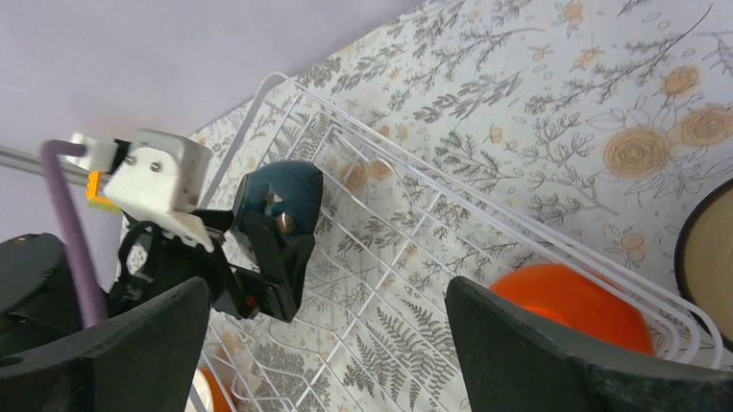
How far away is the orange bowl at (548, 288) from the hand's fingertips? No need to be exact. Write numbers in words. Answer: Seven inches
